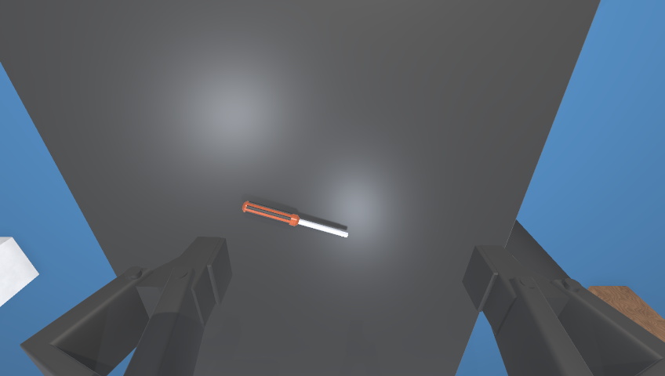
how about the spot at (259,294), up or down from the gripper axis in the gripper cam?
down
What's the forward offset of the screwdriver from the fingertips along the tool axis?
18.4 cm
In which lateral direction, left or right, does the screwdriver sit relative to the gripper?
left
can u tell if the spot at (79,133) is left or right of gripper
left
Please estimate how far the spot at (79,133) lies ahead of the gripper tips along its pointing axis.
19.9 cm
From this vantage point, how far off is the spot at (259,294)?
41.7 cm
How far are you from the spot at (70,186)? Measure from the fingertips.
37.9 cm
